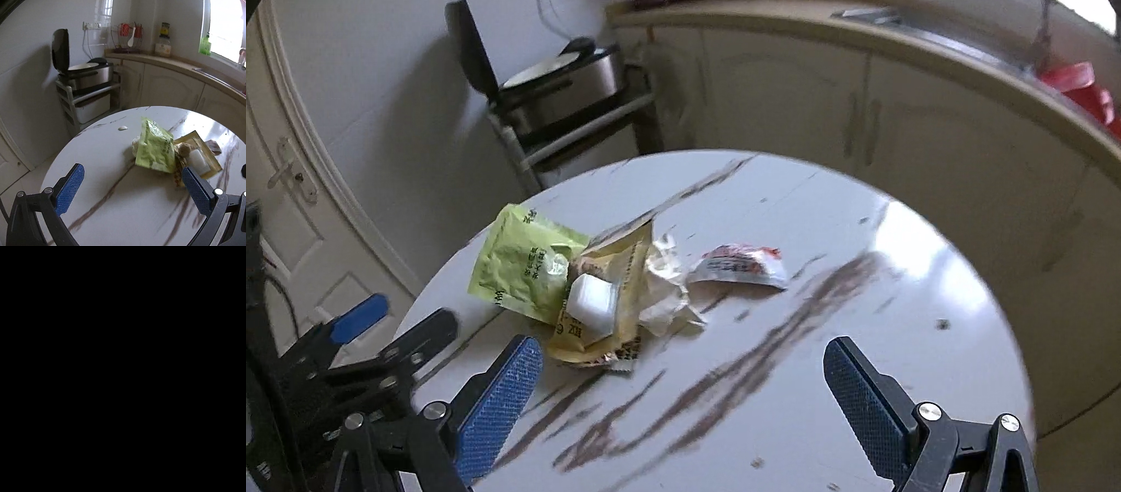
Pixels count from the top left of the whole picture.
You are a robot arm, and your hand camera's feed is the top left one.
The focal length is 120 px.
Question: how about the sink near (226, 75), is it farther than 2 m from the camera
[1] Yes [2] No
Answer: 2

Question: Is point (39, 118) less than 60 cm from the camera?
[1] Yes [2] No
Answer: 2

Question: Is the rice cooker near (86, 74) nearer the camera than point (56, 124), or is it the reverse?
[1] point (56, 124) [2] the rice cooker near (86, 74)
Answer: 2

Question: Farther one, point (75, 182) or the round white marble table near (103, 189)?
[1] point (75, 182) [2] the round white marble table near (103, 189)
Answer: 2

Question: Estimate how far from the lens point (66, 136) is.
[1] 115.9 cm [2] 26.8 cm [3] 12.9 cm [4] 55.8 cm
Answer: 1

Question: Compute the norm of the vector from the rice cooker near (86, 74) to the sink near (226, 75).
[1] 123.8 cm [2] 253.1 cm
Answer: 1

